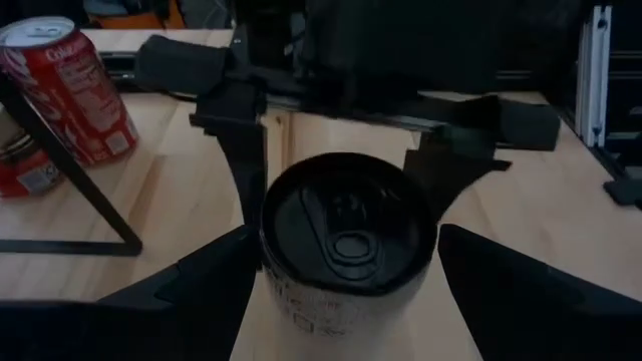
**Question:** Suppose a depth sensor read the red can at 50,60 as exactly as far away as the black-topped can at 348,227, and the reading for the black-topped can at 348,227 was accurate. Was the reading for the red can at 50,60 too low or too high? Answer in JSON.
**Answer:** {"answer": "too low"}

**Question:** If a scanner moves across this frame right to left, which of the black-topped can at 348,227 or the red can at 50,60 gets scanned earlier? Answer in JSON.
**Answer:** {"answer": "the black-topped can"}

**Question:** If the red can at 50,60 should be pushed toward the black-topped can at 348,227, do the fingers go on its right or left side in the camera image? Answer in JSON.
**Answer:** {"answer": "left"}

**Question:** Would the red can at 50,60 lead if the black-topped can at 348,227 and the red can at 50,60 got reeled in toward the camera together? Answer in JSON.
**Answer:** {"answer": "no"}

